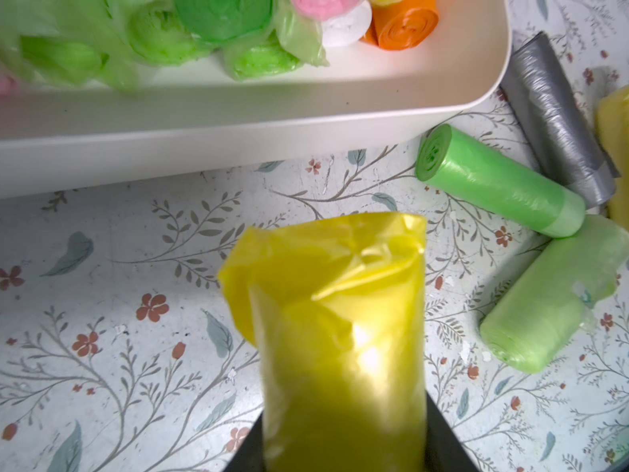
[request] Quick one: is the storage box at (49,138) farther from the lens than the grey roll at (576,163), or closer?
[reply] closer
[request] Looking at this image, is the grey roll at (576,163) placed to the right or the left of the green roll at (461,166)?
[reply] right
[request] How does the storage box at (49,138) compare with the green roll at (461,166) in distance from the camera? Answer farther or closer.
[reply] closer
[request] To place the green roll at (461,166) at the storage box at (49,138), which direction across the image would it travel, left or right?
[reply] left
